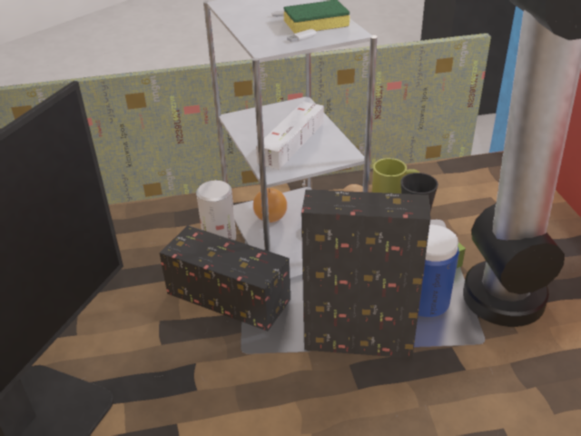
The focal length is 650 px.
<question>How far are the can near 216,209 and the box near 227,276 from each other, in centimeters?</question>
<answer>18.8</answer>
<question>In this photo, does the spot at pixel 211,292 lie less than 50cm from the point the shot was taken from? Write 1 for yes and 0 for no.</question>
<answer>0</answer>
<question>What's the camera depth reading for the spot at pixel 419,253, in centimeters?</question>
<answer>91.4</answer>
